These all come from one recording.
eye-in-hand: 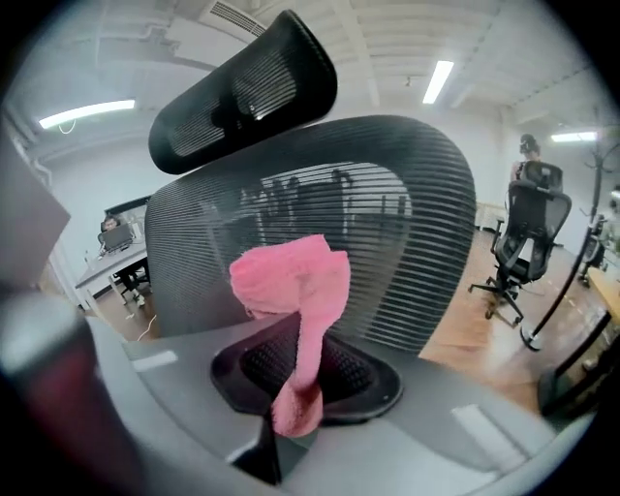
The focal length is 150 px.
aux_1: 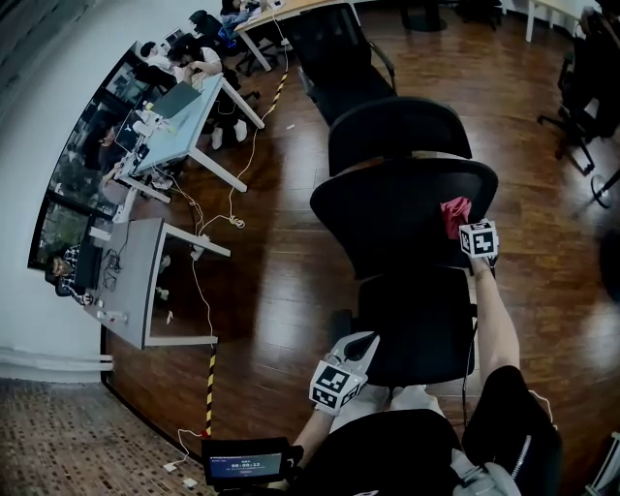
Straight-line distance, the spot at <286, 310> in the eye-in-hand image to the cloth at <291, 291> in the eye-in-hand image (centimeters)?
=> Close to 1.6 cm.
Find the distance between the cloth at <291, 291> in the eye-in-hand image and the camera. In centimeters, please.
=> The camera is 9.8 cm from the cloth at <291, 291> in the eye-in-hand image.
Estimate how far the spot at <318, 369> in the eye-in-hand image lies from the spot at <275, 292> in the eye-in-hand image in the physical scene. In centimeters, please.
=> 7.1 cm or so.
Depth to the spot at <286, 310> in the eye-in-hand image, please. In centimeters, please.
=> Somewhere near 10.0 cm.
